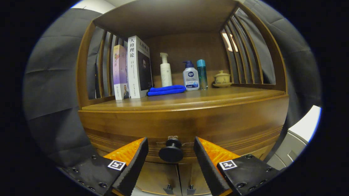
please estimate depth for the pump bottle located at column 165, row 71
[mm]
388
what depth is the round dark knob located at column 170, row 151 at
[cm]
13.2
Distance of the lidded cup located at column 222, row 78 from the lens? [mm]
378
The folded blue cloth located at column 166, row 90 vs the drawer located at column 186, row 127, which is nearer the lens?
drawer
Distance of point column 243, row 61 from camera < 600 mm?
Yes
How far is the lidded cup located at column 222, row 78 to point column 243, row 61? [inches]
4.8
